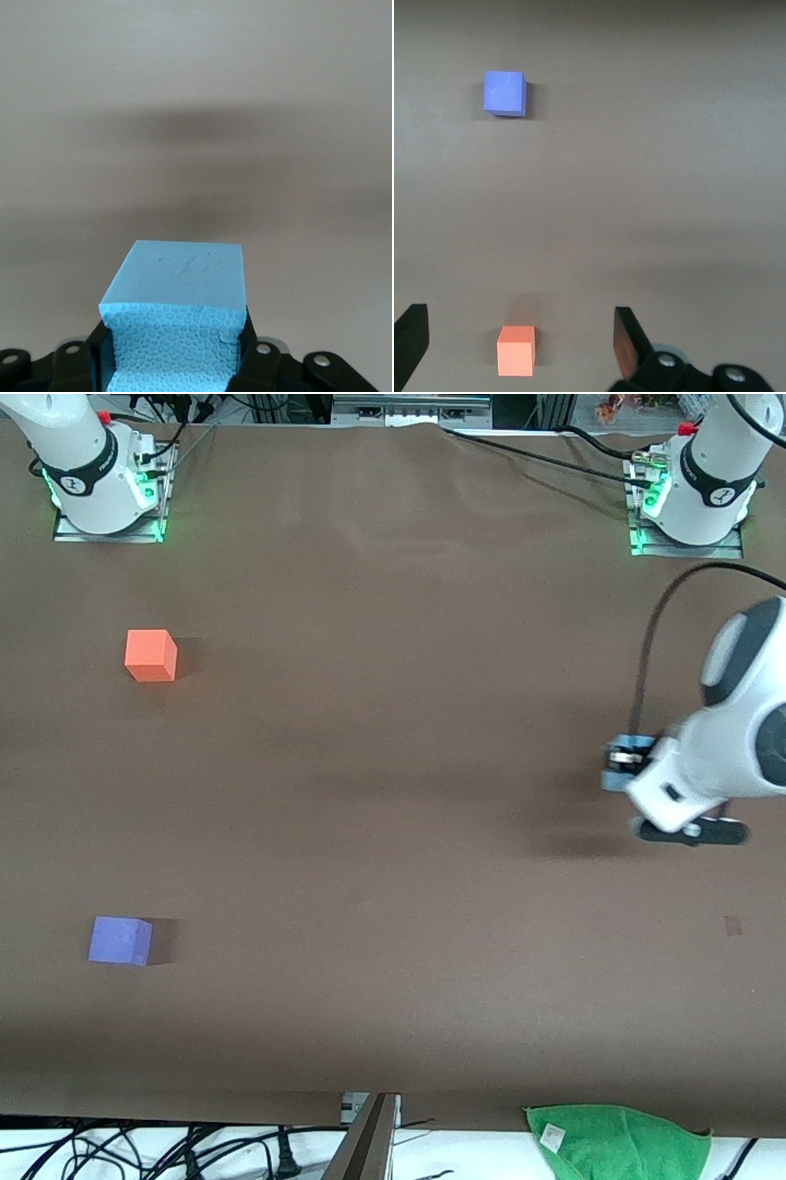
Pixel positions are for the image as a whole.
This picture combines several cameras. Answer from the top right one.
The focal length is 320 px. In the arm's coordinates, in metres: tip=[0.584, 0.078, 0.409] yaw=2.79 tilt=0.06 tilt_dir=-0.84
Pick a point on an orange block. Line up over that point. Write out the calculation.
Orange block: pixel (516, 350)
Where the gripper would land: (549, 211)
Offset right in the image ≈ -0.060 m
Offset up in the image ≈ -0.238 m
Image right, in the arm's axes = (cos(yaw), sin(yaw)) = (cos(2.79), sin(2.79)) = (-0.939, 0.344)
Image up, in the arm's axes = (-sin(yaw), cos(yaw)) = (-0.344, -0.939)
Move = offset right × image right + offset up × image up = -0.060 × (-0.939, 0.344) + (-0.238) × (-0.344, -0.939) = (0.138, 0.203) m
Target = tip + move = (0.584, 0.078) + (0.138, 0.203) = (0.722, 0.281) m
Length of the move = √(0.138² + 0.203²) = 0.245 m
Lined up before the move (within 0.02 m)? 0.245 ≥ 0.02, so no
